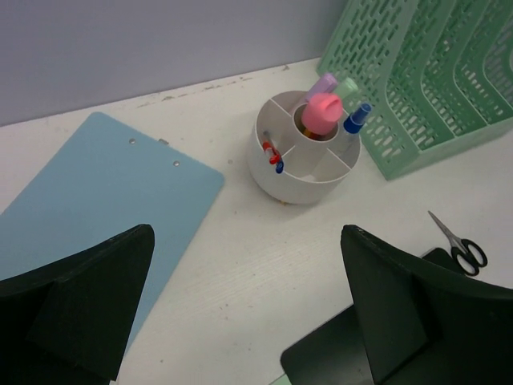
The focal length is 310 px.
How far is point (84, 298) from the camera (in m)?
0.092
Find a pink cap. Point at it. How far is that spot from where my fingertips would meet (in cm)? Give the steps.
Where the fingertips would meet: pixel (246, 231), depth: about 14.9 cm
Pink cap: pixel (323, 111), depth: about 35.3 cm
Forward = object depth - fingertip depth = 35.3 - 14.9 = 20.4 cm
Right of the fingertips: about 7.9 cm
Down from the fingertips: about -11.2 cm
Distance = sqrt(forward^2 + right^2 + down^2) = sqrt(20.4^2 + 7.9^2 + (-11.2)^2) = 24.6 cm
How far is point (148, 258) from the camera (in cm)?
14.5
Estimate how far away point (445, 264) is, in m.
0.473
